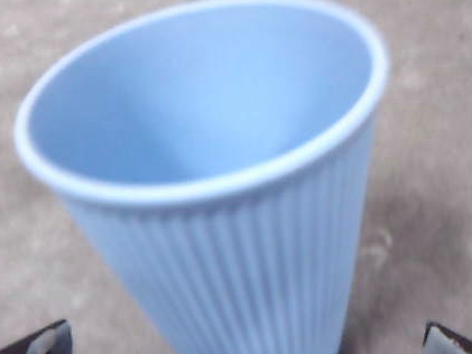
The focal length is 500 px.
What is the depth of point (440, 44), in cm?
32.0
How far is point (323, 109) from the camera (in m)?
0.139
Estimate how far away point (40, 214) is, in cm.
26.3
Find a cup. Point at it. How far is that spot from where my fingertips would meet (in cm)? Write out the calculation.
Where the fingertips would meet: pixel (249, 333), depth ≈ 13.4 cm
Cup: pixel (218, 215), depth ≈ 9.1 cm
Ahead = object depth - fingertip depth = 9.1 - 13.4 = -4.3 cm
Right of the fingertips ≈ -0.6 cm
Down from the fingertips ≈ -3.0 cm
Straight-line distance = sqrt(ahead^2 + right^2 + down^2) = sqrt((-4.3)^2 + (-0.6)^2 + (-3.0)^2) = 5.3 cm
